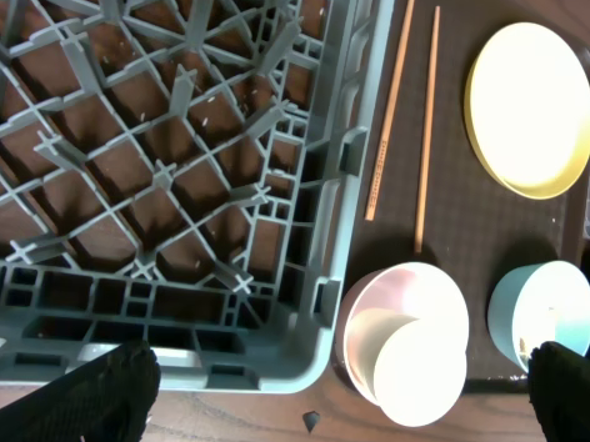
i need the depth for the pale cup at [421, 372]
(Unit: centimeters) 27.6 cm
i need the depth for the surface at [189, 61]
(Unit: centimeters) 30.6 cm
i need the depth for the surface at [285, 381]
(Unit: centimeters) 23.5 cm
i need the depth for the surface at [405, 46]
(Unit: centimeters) 36.6 cm
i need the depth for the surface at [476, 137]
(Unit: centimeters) 38.2 cm
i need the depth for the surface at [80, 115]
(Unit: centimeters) 28.8 cm
